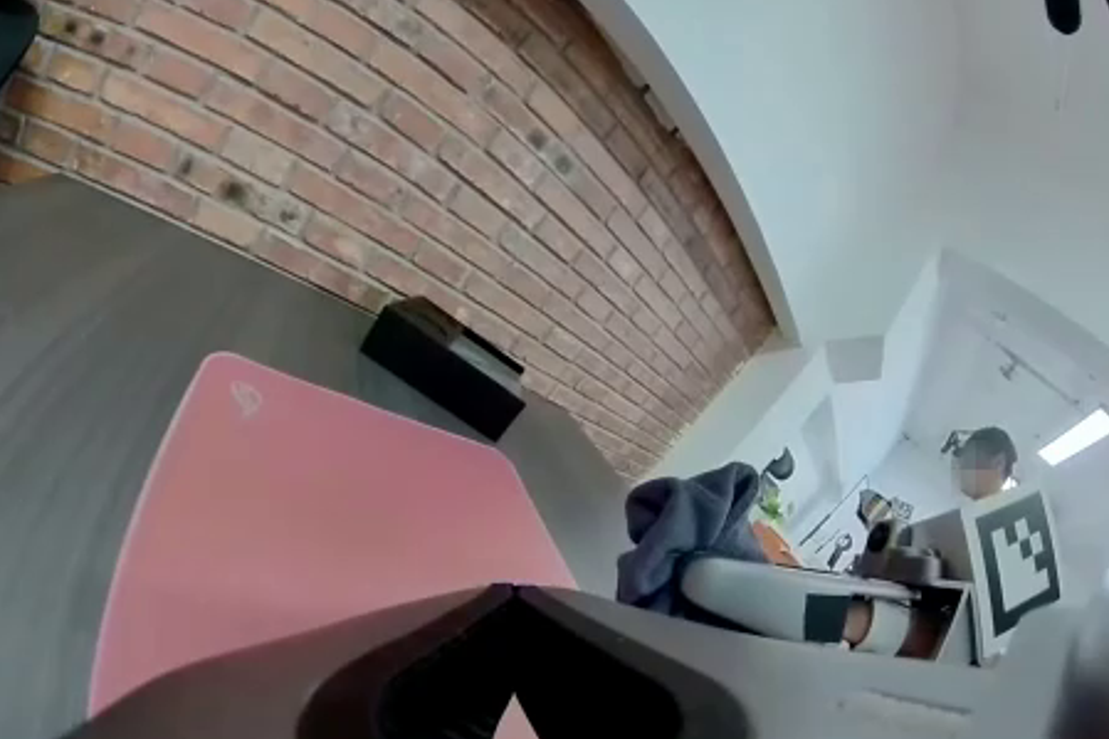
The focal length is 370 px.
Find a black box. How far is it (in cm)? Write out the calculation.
Pixel: (416, 339)
Edge pixels: (378, 315), (519, 410)
Apparent size = √((519 - 378)² + (410 - 315)²) = 170 px
Real size ≈ 24.9 cm
Depth = focal length · real size / apparent size = 370 · 24.9 / 170 = 54.2 cm
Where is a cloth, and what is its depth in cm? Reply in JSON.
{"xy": [680, 520], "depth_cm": 15.6}
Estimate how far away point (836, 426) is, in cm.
211.9
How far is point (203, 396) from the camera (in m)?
0.261
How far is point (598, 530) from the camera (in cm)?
55.4
